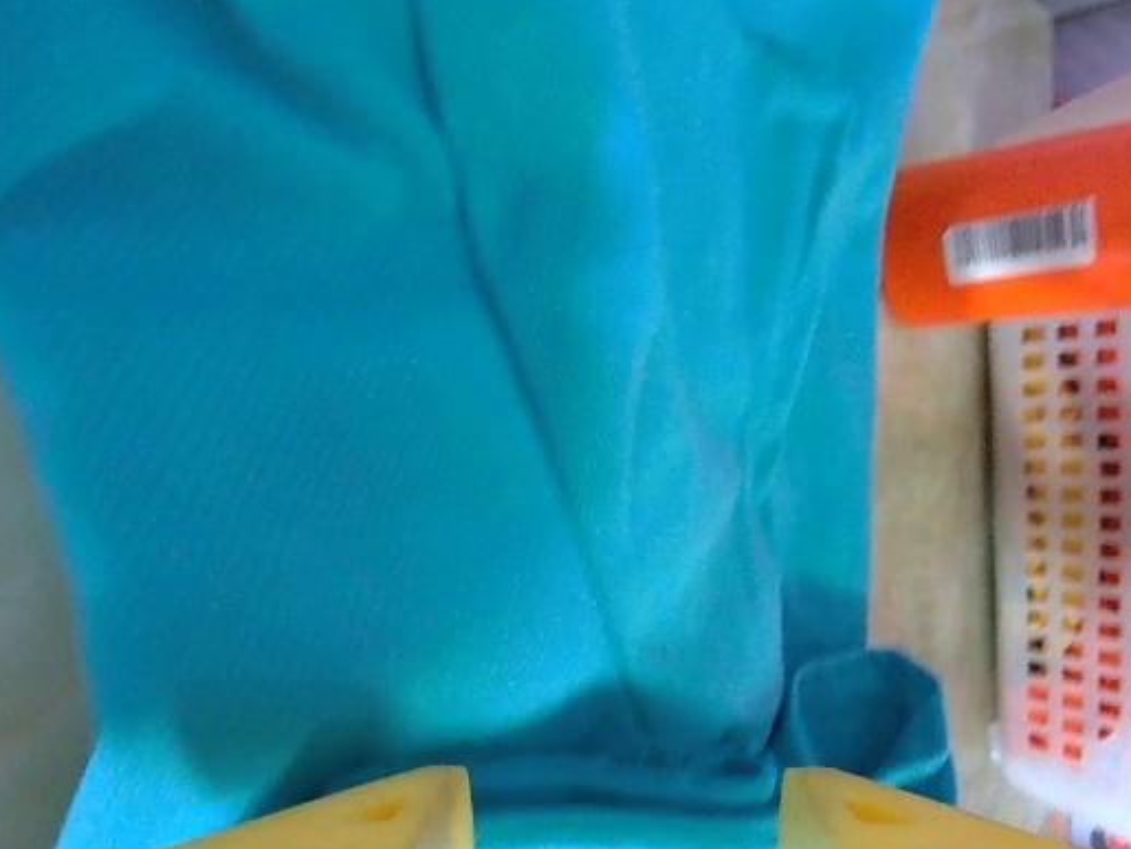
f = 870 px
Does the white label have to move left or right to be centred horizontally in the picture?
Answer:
left
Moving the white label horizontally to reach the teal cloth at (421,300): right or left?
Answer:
left
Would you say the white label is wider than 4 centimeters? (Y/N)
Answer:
N
